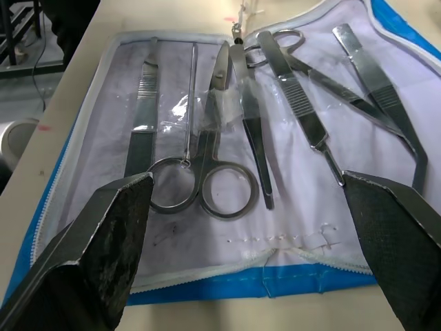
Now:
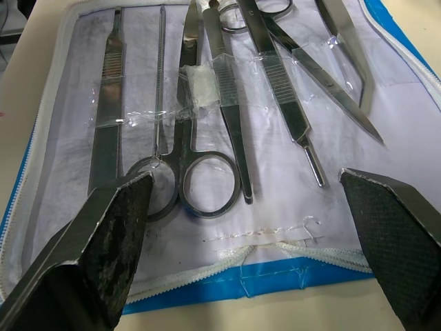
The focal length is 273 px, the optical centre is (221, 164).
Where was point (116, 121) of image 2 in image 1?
[150, 129]
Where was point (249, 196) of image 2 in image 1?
[270, 202]
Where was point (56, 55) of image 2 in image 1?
[97, 71]
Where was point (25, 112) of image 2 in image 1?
[65, 115]
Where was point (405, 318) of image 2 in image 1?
on the gripper
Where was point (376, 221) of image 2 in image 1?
on the gripper
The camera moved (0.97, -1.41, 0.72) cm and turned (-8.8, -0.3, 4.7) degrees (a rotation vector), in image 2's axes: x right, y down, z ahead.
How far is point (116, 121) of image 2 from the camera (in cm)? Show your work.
In image 1: (150, 129)
Lens distortion: small
Without the rotation = (150, 129) rotated by (8.8, 0.3, -4.7) degrees = (145, 91)
Parallax in y = 91 - 121 = -30 px
Pixels from centre = 91 - 164 = -73 px
Depth = (focal length × move down - pixels from centre × move ahead) / parallax = (273 × (-1.41) - (-73) × 0.72) / (-30) = (-384.93 - (-52.56)) / (-30) = -332.37 / (-30) = 11.1 cm
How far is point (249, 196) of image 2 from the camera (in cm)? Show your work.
In image 1: (270, 202)
Lens distortion: small
Without the rotation = (270, 202) rotated by (8.8, 0.3, -4.7) degrees = (272, 156)
Parallax in y = 156 - 196 = -40 px
Pixels from centre = 156 - 164 = -8 px
Depth = (focal length × move down - pixels from centre × move ahead) / parallax = (273 × (-1.41) - (-8) × 0.72) / (-40) = (-384.93 - (-5.76)) / (-40) = -379.17 / (-40) = 9.5 cm
